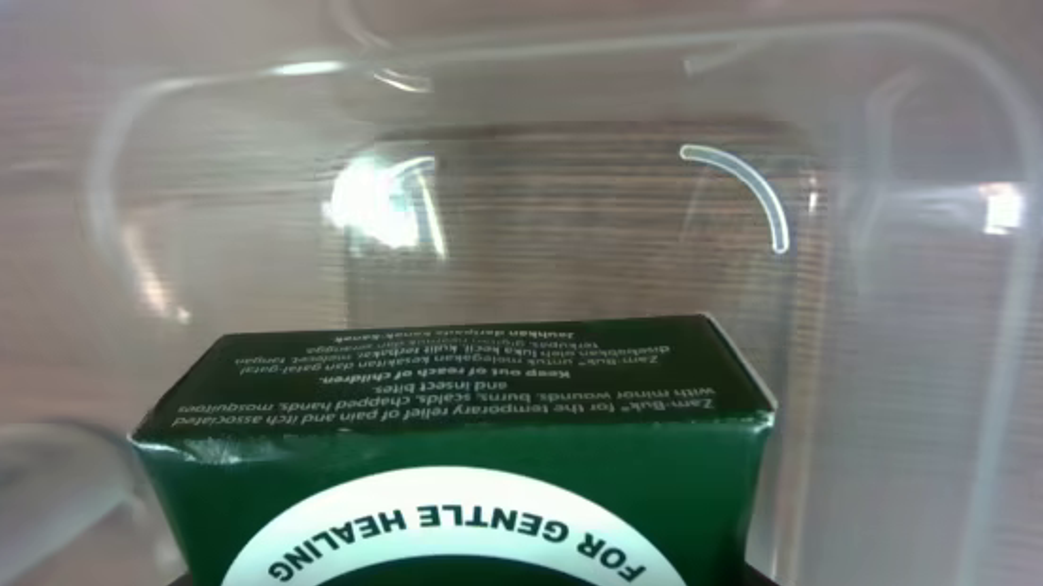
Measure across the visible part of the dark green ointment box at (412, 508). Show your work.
Physical span ≈ 6.1 cm
Edge pixels: (168, 518), (753, 495)
Span in the image = √((753 - 168)² + (518 - 495)²) = 585 px
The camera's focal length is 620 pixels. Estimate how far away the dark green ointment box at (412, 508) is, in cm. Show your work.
Distance from the camera = focal length · physical span / span in the image = 620 · 6.1 / 585 = 6.5 cm
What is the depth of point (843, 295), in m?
0.135
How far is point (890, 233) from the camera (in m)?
0.130
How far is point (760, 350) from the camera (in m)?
0.142
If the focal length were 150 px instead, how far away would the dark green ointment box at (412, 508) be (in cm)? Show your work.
Distance from the camera = focal length · physical span / span in the image = 150 · 6.1 / 585 = 1.6 cm
